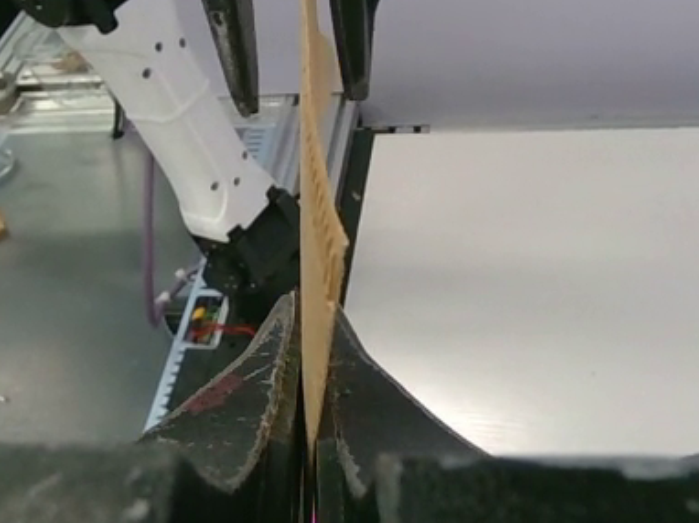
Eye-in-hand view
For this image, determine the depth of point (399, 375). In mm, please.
630

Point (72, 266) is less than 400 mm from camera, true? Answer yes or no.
no

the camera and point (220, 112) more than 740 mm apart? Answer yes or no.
no

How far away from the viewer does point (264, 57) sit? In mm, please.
851

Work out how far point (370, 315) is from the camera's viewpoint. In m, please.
0.673

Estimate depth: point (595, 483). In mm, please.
34

